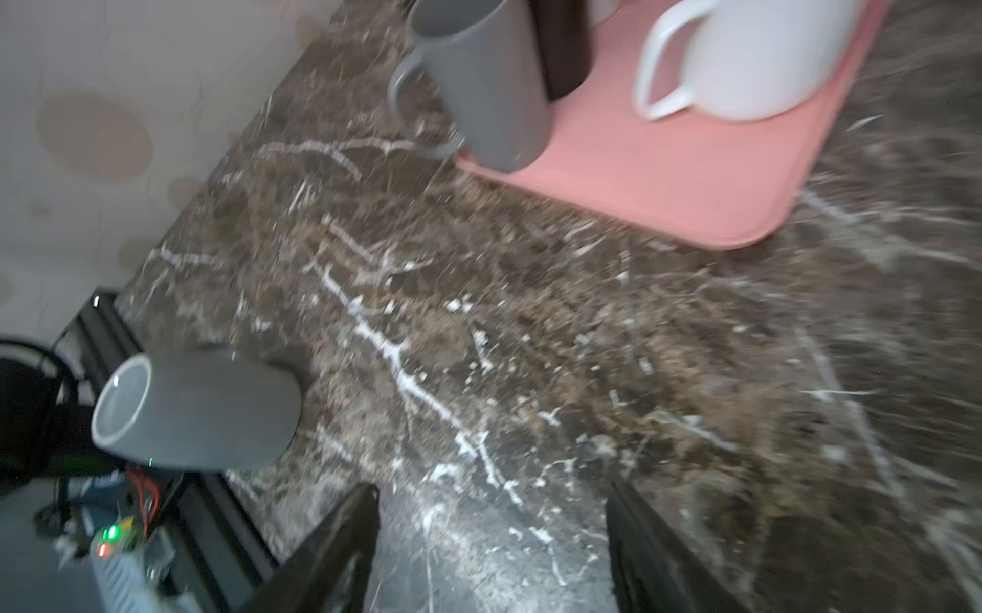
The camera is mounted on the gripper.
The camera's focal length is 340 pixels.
From the viewpoint of the camera, is the white mug near (765, 49) to the right or left of the dark grey mug near (475, 49)?
right

What horizontal direction, left or right, takes the dark grey mug near (475, 49) to the pink tray near (690, 175) in this picture?
right

Which horizontal direction does the black mug near (564, 45) take toward the white mug near (765, 49) in this image, right or left?
right

If the goal is to close the gap to the pink tray near (690, 175), should the gripper travel up or down in the image?
up

